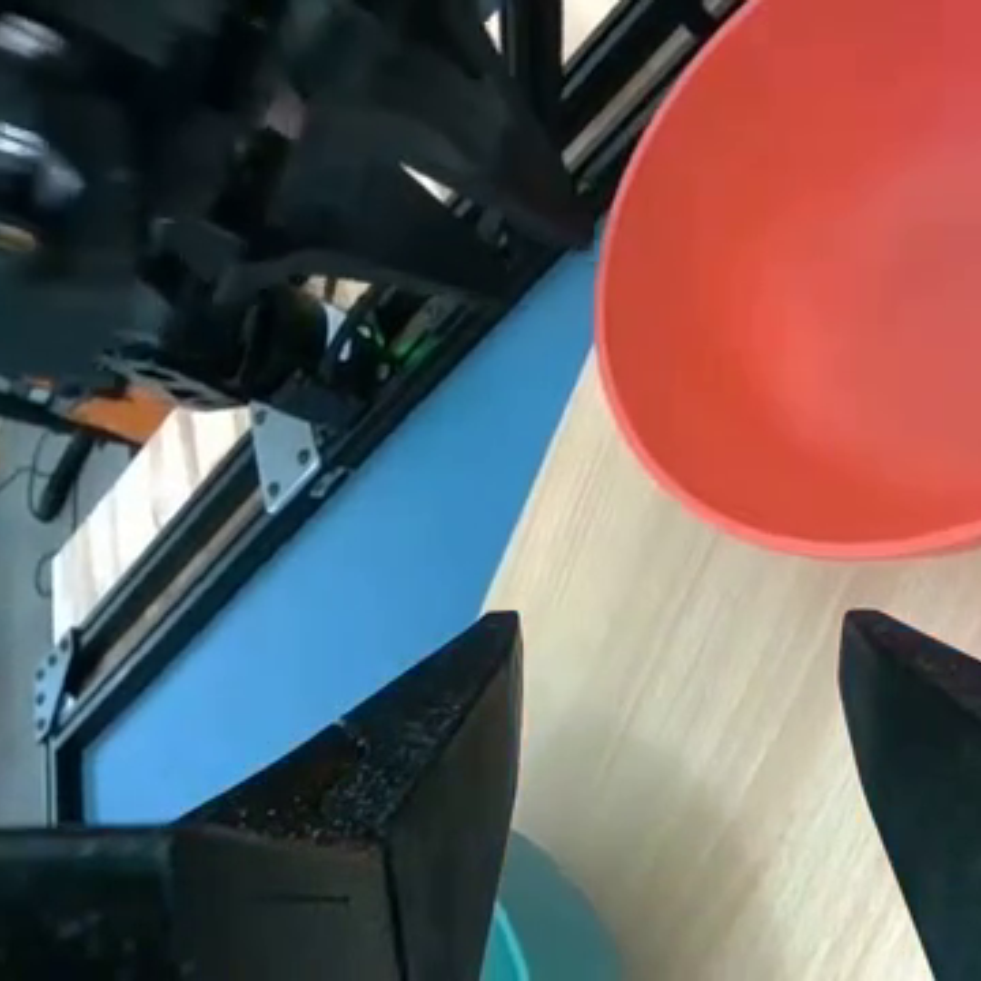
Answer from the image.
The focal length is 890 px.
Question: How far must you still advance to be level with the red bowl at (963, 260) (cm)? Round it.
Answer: 14 cm

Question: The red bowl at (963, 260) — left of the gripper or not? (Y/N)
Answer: N

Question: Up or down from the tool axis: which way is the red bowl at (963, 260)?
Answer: up

